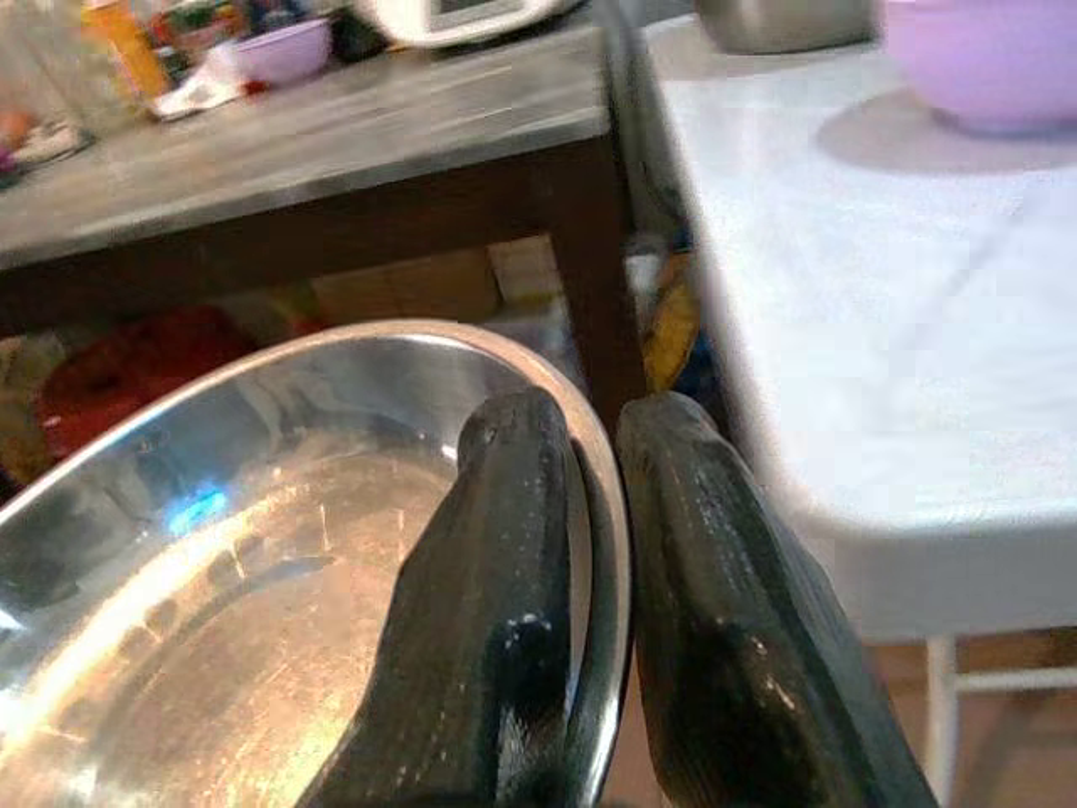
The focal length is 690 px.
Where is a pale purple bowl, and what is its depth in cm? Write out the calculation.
Position in the image: (290, 54)
Endpoints: (242, 68), (331, 43)
Apparent span = sqrt((331 - 242)**2 + (68 - 43)**2) = 92 px
True span ~ 13.0 cm
Distance = focal length * true span / apparent span = 690 * 13.0 / 92 = 97.5 cm
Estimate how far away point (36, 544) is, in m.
0.17
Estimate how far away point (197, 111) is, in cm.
97.4
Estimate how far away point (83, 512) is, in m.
0.17
